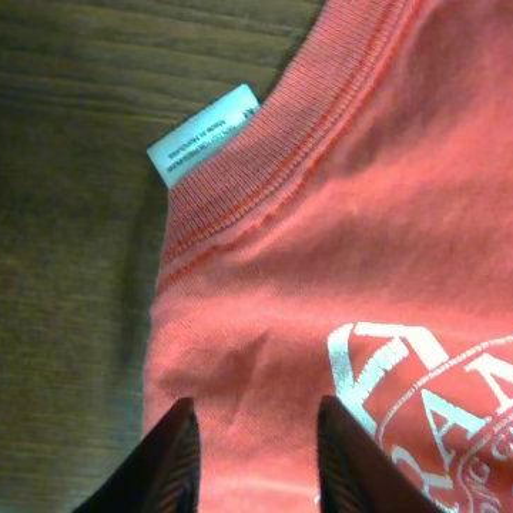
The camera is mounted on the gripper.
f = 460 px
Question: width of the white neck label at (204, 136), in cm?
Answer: 1.1

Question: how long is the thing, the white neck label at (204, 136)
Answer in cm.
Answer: 3.4

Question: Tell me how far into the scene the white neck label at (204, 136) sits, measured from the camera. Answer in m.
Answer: 0.129

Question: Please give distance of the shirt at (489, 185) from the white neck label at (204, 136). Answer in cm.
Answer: 7.9

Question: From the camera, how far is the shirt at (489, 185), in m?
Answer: 0.125

